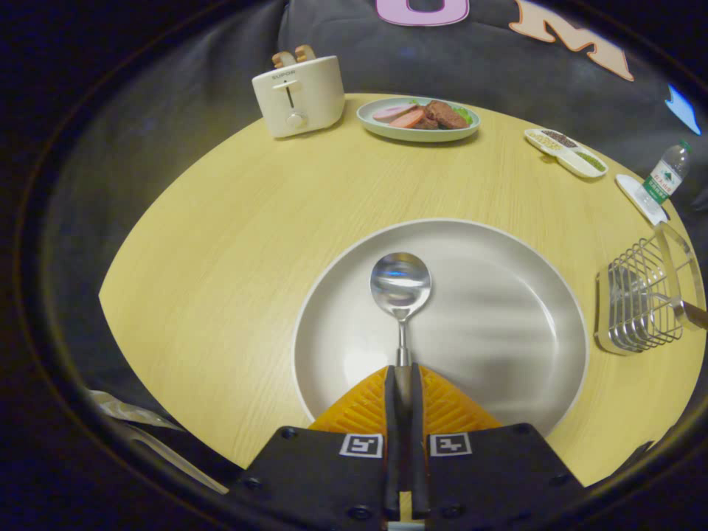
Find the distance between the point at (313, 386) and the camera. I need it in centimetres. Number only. 14.5
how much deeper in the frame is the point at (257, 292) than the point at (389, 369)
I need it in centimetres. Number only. 8.5
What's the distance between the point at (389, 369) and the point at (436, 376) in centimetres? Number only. 2.9
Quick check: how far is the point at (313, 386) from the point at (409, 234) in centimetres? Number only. 15.1
